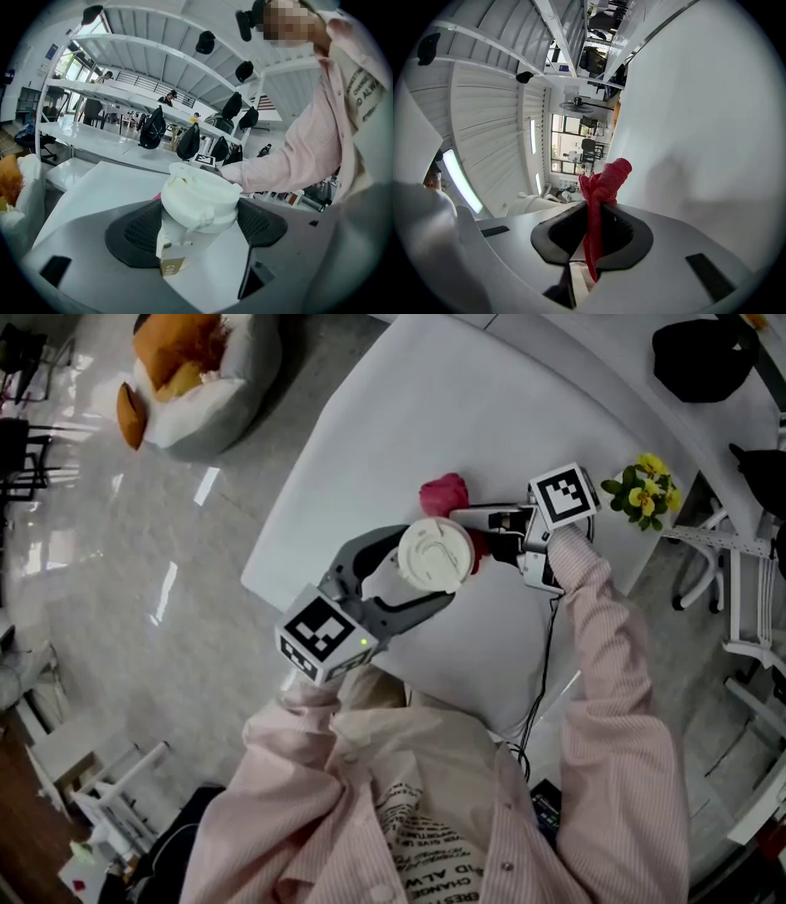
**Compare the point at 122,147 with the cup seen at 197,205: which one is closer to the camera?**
cup seen at 197,205

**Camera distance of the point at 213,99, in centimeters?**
104

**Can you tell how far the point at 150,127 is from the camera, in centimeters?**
49

